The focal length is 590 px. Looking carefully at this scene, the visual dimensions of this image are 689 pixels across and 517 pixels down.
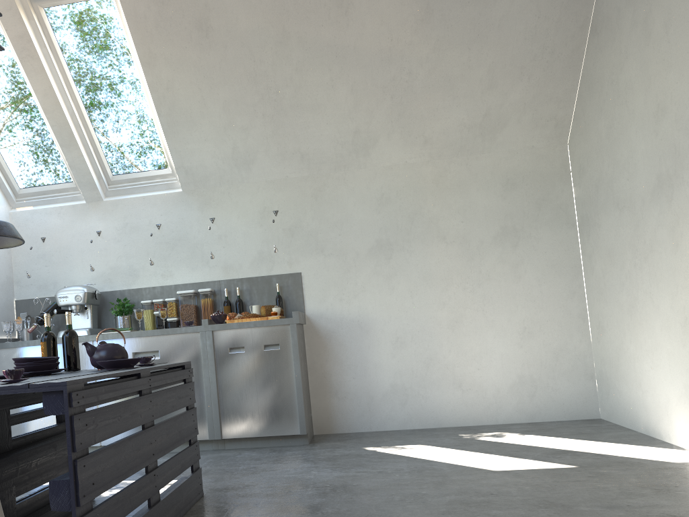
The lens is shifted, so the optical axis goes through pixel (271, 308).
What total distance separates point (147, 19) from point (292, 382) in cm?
304

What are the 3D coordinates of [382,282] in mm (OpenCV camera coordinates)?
(995, -236, 5277)

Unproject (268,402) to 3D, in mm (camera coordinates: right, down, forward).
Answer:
(-33, 769, 4841)

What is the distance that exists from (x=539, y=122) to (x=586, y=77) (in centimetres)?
49

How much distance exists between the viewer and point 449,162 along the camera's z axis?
5.23m

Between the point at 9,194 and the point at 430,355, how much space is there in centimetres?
431

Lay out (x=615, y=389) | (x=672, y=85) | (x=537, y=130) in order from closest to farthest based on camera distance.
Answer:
(x=672, y=85)
(x=615, y=389)
(x=537, y=130)

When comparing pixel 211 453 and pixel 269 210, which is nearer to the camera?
pixel 211 453

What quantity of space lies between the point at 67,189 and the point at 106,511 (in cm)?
429

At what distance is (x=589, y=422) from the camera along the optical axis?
4828 millimetres

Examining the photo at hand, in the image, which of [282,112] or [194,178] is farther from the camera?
[194,178]

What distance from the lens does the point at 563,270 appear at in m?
5.05

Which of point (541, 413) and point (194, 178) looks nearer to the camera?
point (541, 413)

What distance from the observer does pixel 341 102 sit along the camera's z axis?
4.92 m

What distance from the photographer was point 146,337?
5.02m

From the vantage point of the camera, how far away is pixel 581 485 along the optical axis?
305cm

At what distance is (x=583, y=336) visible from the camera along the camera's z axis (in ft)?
16.4

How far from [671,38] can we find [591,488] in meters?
2.58

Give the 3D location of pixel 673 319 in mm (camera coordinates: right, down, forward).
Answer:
(2491, 66, 3653)

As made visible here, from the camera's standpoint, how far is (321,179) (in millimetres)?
5398

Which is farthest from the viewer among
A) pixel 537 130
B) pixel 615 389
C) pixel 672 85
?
pixel 537 130

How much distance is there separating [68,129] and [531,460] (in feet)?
14.8

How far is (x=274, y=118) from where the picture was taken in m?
5.04
